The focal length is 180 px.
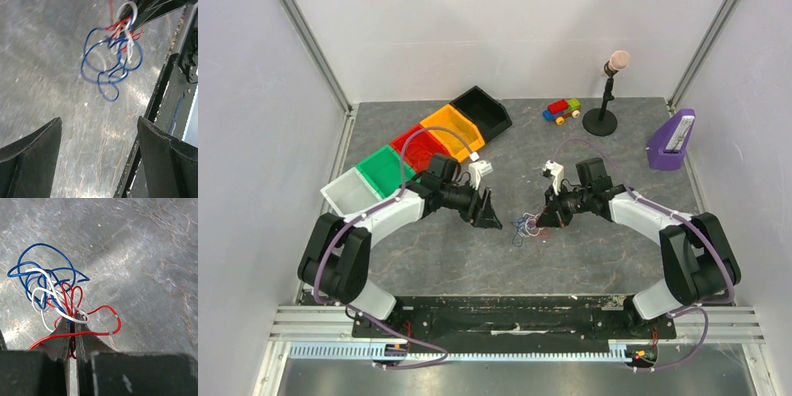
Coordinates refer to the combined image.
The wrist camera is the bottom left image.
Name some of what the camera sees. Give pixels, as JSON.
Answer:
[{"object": "cables", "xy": [49, 286]}]

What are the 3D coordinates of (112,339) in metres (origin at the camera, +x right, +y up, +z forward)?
(0.015, -0.050, 0.208)

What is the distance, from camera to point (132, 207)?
204 mm

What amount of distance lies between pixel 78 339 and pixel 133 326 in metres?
0.12

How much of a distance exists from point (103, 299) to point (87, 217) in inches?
4.13

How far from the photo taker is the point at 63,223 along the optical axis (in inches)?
9.23

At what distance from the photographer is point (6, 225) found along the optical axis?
27.4 cm

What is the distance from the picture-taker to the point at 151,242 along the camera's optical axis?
0.643 feet

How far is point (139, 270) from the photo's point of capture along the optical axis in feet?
0.66

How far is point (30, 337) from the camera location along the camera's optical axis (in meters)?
0.25

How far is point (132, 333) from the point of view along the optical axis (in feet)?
0.66

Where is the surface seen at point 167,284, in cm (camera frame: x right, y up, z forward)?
(6.8, 1.3, 19.0)

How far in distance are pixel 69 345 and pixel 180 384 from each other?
0.205 feet

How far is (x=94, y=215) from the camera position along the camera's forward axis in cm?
21.9

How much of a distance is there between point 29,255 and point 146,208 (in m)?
0.17

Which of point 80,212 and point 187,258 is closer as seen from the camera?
point 187,258

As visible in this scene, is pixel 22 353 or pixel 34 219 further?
pixel 34 219

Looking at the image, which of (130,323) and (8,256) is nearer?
(130,323)
